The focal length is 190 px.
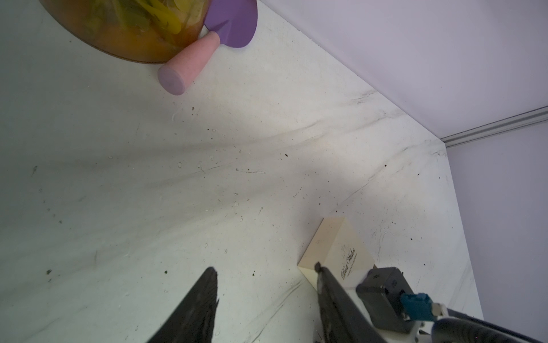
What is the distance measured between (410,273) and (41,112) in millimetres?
550

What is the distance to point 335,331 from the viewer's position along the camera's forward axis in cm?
7.6

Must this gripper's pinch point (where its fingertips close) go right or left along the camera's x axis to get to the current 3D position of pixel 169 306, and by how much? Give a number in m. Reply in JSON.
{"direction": "left", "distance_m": 0.085}

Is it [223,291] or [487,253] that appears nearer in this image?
[223,291]

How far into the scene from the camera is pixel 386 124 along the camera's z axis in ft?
1.52

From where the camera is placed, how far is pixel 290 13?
0.35m

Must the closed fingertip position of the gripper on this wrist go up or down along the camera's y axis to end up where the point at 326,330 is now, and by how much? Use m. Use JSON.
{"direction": "down", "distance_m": 0.023}

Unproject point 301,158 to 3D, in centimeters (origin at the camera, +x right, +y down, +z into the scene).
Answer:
(4.7, -1.4, 28.4)

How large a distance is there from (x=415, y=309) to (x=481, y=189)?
746mm

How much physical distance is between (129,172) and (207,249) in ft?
0.32

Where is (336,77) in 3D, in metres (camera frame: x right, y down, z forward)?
(0.136, -0.174, 0.390)

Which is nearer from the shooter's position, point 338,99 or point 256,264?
point 256,264

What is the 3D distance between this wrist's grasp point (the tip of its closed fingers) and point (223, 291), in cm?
11.9

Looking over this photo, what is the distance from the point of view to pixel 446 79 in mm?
473

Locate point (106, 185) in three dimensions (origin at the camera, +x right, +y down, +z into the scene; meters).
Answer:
(-0.134, 0.013, 0.158)

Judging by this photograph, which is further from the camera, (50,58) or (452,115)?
(452,115)

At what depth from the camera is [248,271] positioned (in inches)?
8.07

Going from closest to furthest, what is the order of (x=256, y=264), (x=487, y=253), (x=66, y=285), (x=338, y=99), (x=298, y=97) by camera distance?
(x=66, y=285)
(x=256, y=264)
(x=298, y=97)
(x=338, y=99)
(x=487, y=253)

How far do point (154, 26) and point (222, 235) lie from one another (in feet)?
0.63

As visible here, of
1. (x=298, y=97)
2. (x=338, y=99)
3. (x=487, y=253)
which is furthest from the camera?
(x=487, y=253)

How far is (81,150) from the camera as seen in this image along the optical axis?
0.15 m

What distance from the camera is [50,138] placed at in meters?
0.15

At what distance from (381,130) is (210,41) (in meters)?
0.40

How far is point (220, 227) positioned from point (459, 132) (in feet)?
2.88

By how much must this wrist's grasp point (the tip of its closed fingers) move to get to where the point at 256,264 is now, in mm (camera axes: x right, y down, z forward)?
(-15, 47, 116)

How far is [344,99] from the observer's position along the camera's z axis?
0.39m

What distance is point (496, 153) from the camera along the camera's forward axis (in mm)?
612
